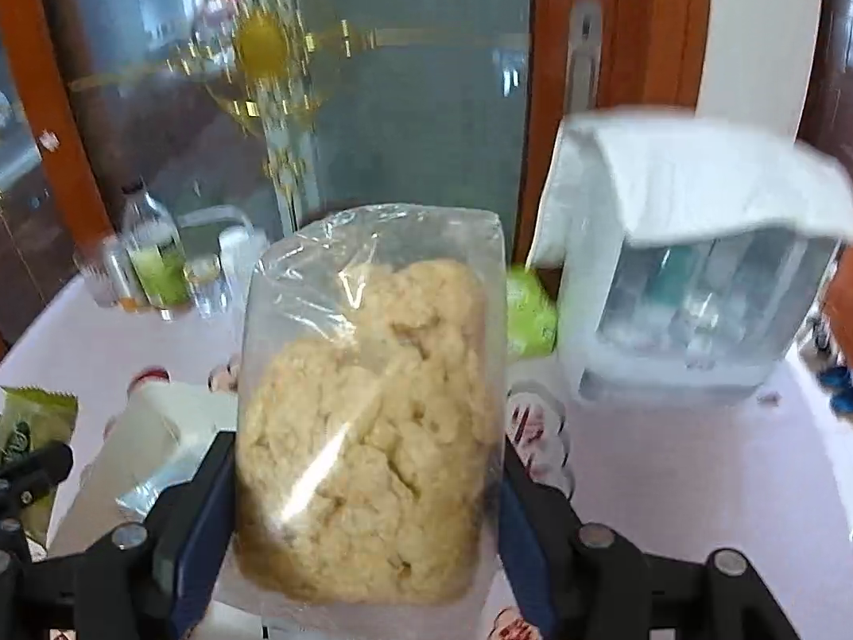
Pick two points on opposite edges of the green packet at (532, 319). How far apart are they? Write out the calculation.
Real span ≈ 9.8 cm
Endpoints: (531, 271), (533, 357)
Span in the image = √((533 − 531)² + (357 − 271)²) = 86 px
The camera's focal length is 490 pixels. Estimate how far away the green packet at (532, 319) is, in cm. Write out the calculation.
Distance = focal length × real span ÷ span in the image = 490 × 9.8 ÷ 86 = 55.8 cm
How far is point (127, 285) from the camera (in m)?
0.637
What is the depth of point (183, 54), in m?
0.496
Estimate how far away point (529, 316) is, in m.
0.509
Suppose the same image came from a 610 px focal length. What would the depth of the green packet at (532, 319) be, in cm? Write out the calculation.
Distance = focal length × real span ÷ span in the image = 610 × 9.8 ÷ 86 = 69.5 cm
